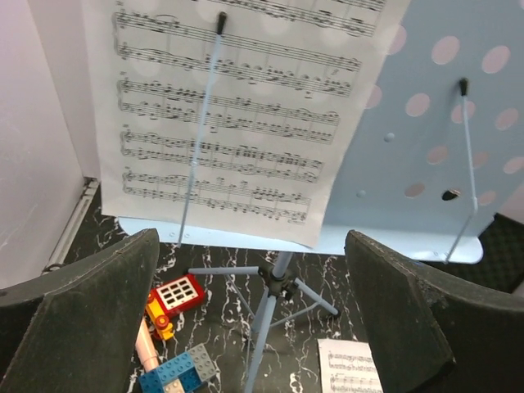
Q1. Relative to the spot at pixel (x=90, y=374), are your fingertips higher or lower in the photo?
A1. Higher.

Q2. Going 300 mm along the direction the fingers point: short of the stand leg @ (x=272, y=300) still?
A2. No.

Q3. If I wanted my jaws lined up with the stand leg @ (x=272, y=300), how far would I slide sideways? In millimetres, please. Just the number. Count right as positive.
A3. +27

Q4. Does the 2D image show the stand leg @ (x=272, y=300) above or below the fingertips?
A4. Below.

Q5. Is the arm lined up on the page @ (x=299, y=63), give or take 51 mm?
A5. Yes.

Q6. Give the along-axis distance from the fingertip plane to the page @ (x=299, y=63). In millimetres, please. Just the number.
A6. 144

